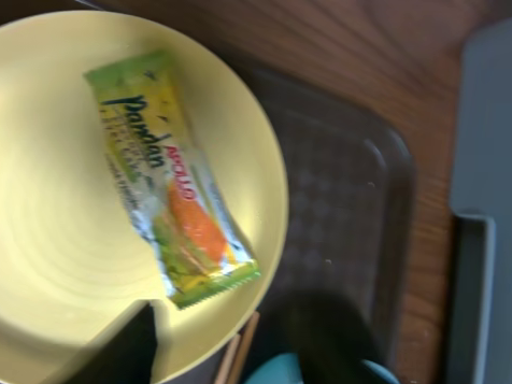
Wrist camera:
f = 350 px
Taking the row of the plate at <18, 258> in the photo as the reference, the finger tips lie below it.
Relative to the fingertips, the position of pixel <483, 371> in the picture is lower.
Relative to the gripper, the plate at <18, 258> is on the left.
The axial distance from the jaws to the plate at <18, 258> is 67 mm.
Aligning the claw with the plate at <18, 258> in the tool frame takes 98 mm to the left and 30 mm down.
